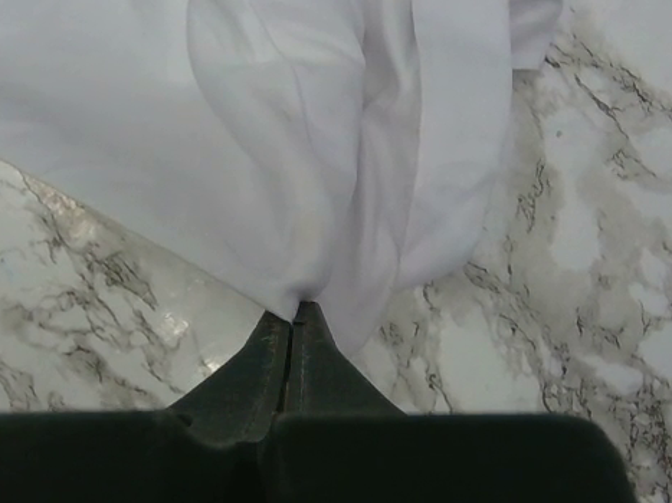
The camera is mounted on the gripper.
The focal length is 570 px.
| range to the surface at column 199, row 197 | 10.4 inches |
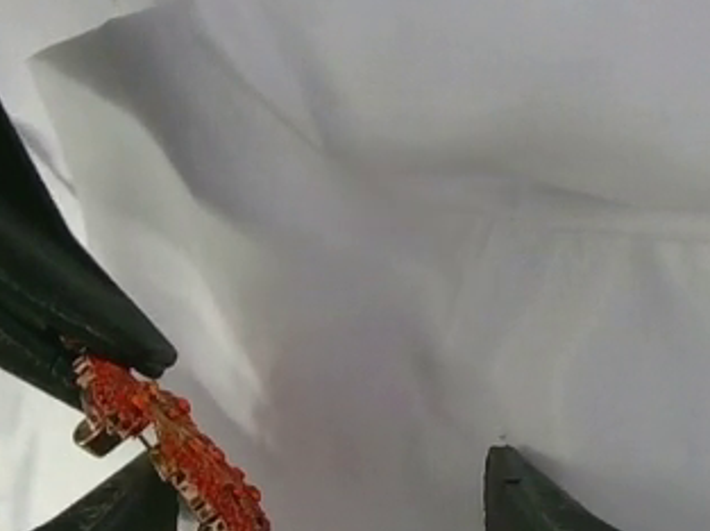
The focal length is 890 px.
| range to the surface at column 291, row 214 | 7.7 inches |
